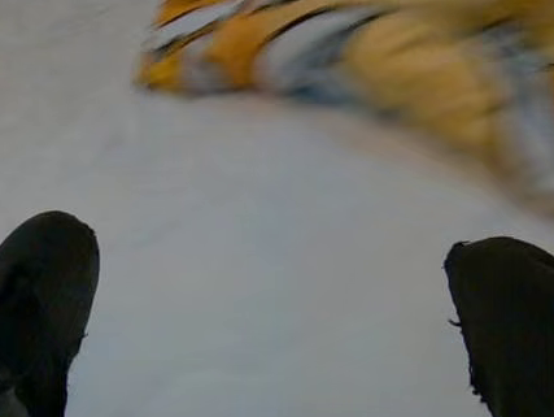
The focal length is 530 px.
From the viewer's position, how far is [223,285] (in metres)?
0.30

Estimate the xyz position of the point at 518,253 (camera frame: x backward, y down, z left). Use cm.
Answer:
(-9.2, 0.8, -4.0)

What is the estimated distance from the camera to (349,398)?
0.24 metres

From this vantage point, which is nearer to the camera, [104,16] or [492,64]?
[492,64]

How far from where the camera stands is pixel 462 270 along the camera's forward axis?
101mm

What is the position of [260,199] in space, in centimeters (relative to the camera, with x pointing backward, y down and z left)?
(-34.1, -0.6, 1.1)

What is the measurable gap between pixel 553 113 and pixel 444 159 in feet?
0.19

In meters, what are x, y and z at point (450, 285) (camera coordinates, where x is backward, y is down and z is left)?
(-0.107, 0.015, -0.034)

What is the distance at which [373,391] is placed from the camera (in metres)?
0.24

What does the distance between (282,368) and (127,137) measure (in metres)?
0.26

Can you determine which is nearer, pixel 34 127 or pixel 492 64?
pixel 492 64

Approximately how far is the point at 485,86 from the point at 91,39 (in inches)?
19.57

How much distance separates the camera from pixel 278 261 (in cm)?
30.2

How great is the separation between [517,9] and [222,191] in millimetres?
224

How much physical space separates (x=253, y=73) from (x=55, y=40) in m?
0.39

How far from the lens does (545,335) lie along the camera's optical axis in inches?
2.99

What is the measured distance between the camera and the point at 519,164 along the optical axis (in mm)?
280

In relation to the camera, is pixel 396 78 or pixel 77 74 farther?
pixel 77 74

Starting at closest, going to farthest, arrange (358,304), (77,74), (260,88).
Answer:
1. (358,304)
2. (260,88)
3. (77,74)

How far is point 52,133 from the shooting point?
475 millimetres

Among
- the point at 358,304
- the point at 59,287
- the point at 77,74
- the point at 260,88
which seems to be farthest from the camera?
the point at 77,74

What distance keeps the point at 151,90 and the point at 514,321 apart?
1.494 ft

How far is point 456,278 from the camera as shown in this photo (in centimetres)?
10.4
